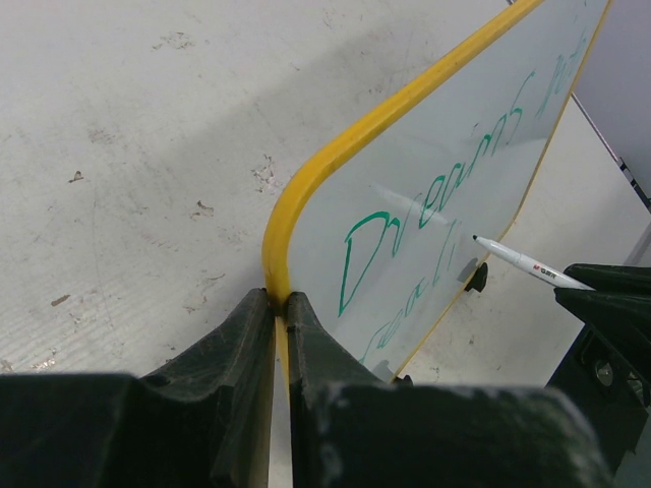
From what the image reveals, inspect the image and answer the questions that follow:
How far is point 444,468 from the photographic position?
3.0 cm

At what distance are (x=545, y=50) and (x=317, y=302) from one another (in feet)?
0.66

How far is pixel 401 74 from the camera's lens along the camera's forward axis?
514 millimetres

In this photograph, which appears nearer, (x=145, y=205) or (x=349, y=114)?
(x=145, y=205)

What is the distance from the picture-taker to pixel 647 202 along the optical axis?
729 mm

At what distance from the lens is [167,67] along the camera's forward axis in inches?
14.67

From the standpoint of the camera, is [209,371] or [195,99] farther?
[195,99]

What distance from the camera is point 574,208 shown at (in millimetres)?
604

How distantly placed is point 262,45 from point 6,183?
262mm

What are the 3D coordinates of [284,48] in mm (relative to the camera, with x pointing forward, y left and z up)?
(441, 42, 197)

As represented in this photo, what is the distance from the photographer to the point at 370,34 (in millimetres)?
507

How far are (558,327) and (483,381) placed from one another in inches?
5.55

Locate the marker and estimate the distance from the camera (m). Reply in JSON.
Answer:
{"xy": [530, 268], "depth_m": 0.295}

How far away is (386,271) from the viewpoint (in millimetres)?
214

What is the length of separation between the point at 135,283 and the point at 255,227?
108 mm

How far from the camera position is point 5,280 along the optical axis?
0.27 m

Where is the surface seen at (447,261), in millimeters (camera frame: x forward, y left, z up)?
(309, -83, -12)

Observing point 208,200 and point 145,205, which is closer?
point 145,205
